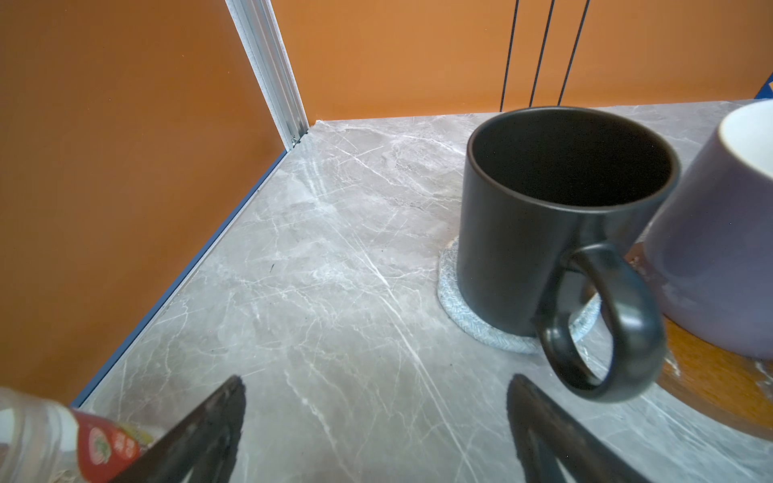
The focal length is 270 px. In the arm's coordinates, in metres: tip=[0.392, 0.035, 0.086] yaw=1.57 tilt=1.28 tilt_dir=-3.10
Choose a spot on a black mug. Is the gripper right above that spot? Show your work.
Black mug: pixel (556, 217)
Where the gripper would land: (394, 446)
Offset right in the picture ≈ 0.074 m
Offset up in the picture ≈ 0.045 m
Picture right, in the arm's axes = (cos(yaw), sin(yaw)) = (cos(1.57), sin(1.57)) = (0.001, 1.000)
Picture up, in the arm's axes = (-sin(yaw), cos(yaw)) = (-1.000, 0.001)
Move = offset right × picture right + offset up × picture up = 0.074 × (0.001, 1.000) + 0.045 × (-1.000, 0.001) = (-0.045, 0.074) m
Goal = tip + move = (0.392, 0.035) + (-0.045, 0.074) = (0.347, 0.109) m
Distance to move = √((-0.045)² + 0.074²) = 0.087 m
Lined up (within 0.02 m)? 0.087 ≥ 0.02, so no
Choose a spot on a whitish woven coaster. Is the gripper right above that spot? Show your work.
Whitish woven coaster: pixel (455, 309)
Where the gripper would land: (394, 446)
Offset right in the picture ≈ 0.048 m
Offset up in the picture ≈ 0.070 m
Picture right, in the arm's axes = (cos(yaw), sin(yaw)) = (cos(1.57), sin(1.57)) = (0.001, 1.000)
Picture up, in the arm's axes = (-sin(yaw), cos(yaw)) = (-1.000, 0.001)
Move = offset right × picture right + offset up × picture up = 0.048 × (0.001, 1.000) + 0.070 × (-1.000, 0.001) = (-0.070, 0.048) m
Goal = tip + move = (0.392, 0.035) + (-0.070, 0.048) = (0.322, 0.083) m
Distance to move = √((-0.070)² + 0.048²) = 0.085 m
Lined up (within 0.02 m)? 0.085 ≥ 0.02, so no
